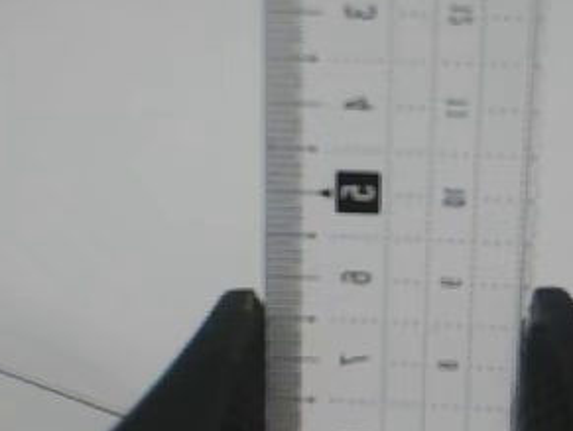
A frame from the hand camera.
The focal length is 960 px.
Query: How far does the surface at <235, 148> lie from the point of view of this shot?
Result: 52.8 centimeters.
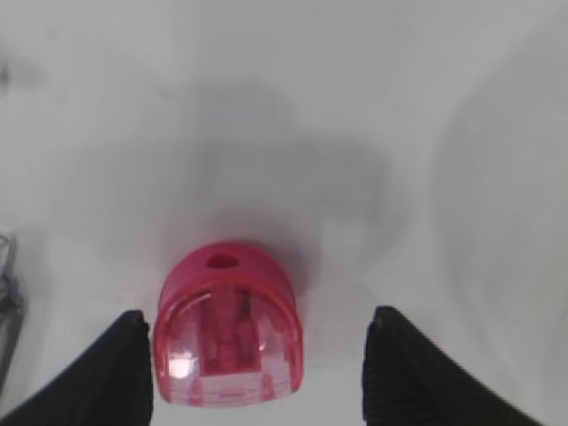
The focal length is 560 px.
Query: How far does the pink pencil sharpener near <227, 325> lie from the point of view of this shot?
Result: 13.2 centimeters.
